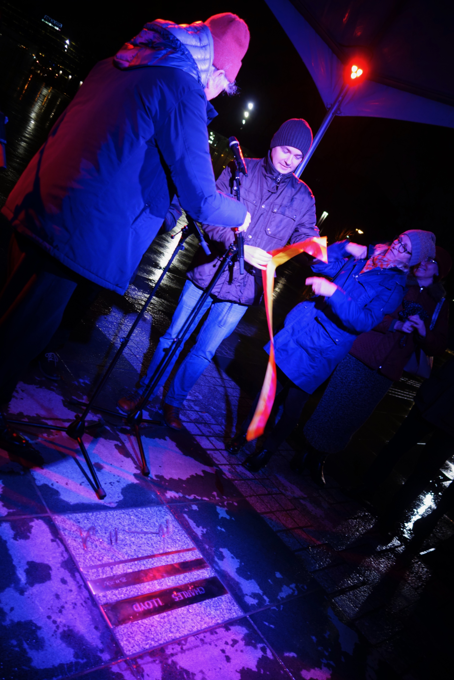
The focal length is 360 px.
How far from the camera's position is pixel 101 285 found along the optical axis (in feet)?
6.11

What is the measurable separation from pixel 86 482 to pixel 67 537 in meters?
0.40

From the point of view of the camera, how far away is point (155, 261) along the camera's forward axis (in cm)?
784

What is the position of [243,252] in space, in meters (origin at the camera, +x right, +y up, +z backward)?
(0.10, 0.56, -2.31)

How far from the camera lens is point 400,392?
11.5m

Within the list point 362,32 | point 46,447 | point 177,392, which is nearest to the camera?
point 46,447

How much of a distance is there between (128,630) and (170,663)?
225mm

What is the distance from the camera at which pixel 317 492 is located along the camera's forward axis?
3.77 m

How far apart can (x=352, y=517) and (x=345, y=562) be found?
0.80m

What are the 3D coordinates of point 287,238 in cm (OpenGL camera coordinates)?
(52, 88, -310)

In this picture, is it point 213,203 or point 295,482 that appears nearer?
point 213,203

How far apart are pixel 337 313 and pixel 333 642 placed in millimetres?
2183

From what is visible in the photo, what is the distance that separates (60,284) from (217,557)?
1865 mm

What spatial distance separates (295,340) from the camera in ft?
11.1

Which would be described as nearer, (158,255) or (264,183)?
(264,183)

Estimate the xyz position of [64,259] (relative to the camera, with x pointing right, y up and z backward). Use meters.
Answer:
(-0.78, 0.39, -1.72)

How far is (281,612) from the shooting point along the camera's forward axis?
213cm

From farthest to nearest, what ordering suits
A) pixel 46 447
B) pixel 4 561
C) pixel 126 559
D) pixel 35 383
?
1. pixel 35 383
2. pixel 46 447
3. pixel 126 559
4. pixel 4 561

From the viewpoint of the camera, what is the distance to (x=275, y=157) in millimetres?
2873

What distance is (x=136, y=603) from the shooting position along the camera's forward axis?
5.61 ft

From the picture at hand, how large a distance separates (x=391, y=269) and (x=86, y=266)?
2446 millimetres

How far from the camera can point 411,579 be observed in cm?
333

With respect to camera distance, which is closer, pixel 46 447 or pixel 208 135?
pixel 208 135
